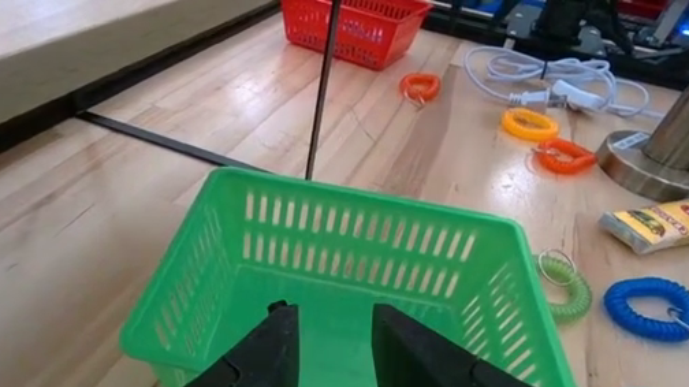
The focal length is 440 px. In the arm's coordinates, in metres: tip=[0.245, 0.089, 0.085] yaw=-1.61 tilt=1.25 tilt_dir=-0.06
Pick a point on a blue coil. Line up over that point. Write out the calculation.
Blue coil: at (659, 330)
Spot straight below the gripper: below the image
Gap right in the image ≈ 0.199 m
Gap up in the image ≈ 0.090 m
Image right, in the arm's axes = (cos(yaw), sin(yaw)) = (cos(-1.61), sin(-1.61)) = (-0.039, -0.999)
Image up, in the arm's axes = (-sin(yaw), cos(yaw)) = (0.999, -0.039)
Move = gap right × image right + gap up × image up = 0.199 × (-0.039, -0.999) + 0.090 × (0.999, -0.039) = (0.082, -0.202) m
Goal = tip + move = (0.245, 0.089) + (0.082, -0.202) = (0.327, -0.113) m
Distance to move = √(0.082² + (-0.202)²) = 0.218 m
Already lined up (within 0.02 m)? 0.218 ≥ 0.02, so no
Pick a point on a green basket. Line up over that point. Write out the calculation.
Green basket: at (335, 248)
Spot straight below the gripper: below the image
Gap right in the image ≈ 0.015 m
Gap up in the image ≈ 0.113 m
Image right, in the arm's axes = (cos(yaw), sin(yaw)) = (cos(-1.61), sin(-1.61)) = (-0.039, -0.999)
Image up, in the arm's axes = (-sin(yaw), cos(yaw)) = (0.999, -0.039)
Move = gap right × image right + gap up × image up = 0.015 × (-0.039, -0.999) + 0.113 × (0.999, -0.039) = (0.112, -0.019) m
Goal = tip + move = (0.245, 0.089) + (0.112, -0.019) = (0.357, 0.070) m
Distance to move = √(0.112² + (-0.019)²) = 0.114 m
Already lined up (within 0.02 m)? 0.114 ≥ 0.02, so no
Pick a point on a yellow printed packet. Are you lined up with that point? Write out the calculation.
Yellow printed packet: at (681, 223)
Spot straight below the gripper: below the image
Gap right in the image ≈ 0.259 m
Gap up in the image ≈ 0.175 m
Image right, in the arm's axes = (cos(yaw), sin(yaw)) = (cos(-1.61), sin(-1.61)) = (-0.039, -0.999)
Image up, in the arm's axes = (-sin(yaw), cos(yaw)) = (0.999, -0.039)
Move = gap right × image right + gap up × image up = 0.259 × (-0.039, -0.999) + 0.175 × (0.999, -0.039) = (0.165, -0.266) m
Goal = tip + move = (0.245, 0.089) + (0.165, -0.266) = (0.410, -0.177) m
Distance to move = √(0.165² + (-0.266)²) = 0.313 m
Lined up (within 0.02 m)? 0.313 ≥ 0.02, so no
